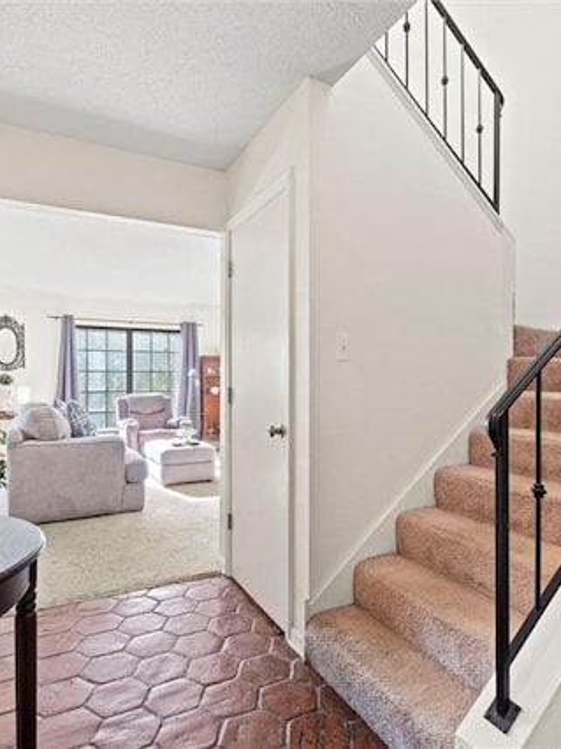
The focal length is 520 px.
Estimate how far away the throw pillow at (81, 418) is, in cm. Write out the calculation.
Endpoints: (72, 399), (85, 437)
Actual size: about 38.3 cm
Apparent size = sqrt((85 - 72)^2 + (437 - 399)^2) = 40 px
Distance from the camera = focal length * actual size / apparent size = 520 * 38.3 / 40 = 497.9 cm
